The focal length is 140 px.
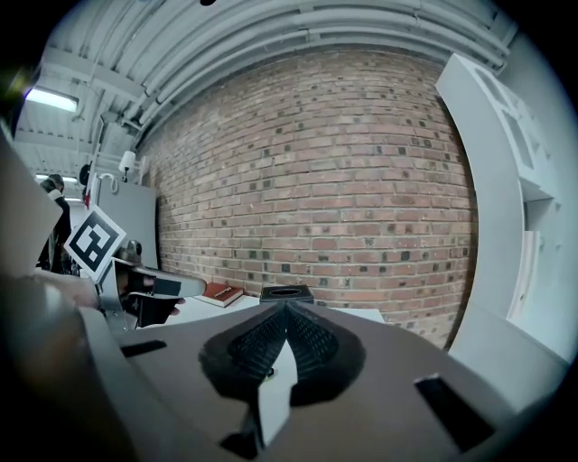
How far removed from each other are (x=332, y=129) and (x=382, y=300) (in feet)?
2.648

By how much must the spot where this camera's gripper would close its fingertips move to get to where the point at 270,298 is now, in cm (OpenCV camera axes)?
(-6.3, 18.9, 36.0)

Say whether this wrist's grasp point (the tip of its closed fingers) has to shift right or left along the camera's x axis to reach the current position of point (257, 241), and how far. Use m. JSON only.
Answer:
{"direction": "left", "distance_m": 0.149}

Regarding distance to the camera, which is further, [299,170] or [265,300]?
[299,170]

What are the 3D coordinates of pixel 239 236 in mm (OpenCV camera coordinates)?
(-259, 27, 683)

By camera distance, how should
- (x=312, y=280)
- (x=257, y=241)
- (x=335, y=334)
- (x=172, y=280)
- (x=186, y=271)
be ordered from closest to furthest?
(x=335, y=334)
(x=172, y=280)
(x=312, y=280)
(x=257, y=241)
(x=186, y=271)

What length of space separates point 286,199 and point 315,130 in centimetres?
37.1

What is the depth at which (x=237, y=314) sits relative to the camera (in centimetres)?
8.1

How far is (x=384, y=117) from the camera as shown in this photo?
46.3 cm

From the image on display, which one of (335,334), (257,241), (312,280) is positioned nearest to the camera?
(335,334)

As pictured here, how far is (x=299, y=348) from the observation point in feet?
0.278

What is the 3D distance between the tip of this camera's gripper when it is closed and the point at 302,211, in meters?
0.508

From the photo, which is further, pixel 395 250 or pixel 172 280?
pixel 395 250

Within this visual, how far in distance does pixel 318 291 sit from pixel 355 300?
0.170 metres

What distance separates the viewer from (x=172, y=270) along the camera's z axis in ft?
2.908

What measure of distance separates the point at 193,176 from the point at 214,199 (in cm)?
29.8

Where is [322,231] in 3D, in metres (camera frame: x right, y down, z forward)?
(0.140, -0.001, 0.568)

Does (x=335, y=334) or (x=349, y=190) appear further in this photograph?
(x=349, y=190)

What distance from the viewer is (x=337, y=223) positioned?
55.0 centimetres

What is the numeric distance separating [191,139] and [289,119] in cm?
79.9

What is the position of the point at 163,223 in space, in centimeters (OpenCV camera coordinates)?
(-107.7, -7.2, 91.4)

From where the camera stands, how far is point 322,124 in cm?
54.9

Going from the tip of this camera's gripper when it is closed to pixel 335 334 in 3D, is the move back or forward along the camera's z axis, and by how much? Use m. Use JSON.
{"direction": "back", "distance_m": 0.048}

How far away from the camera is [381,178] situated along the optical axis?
0.491 metres

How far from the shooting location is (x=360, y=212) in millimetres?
522

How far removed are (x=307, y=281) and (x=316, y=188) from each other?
1.354 feet

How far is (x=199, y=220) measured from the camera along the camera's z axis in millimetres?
770
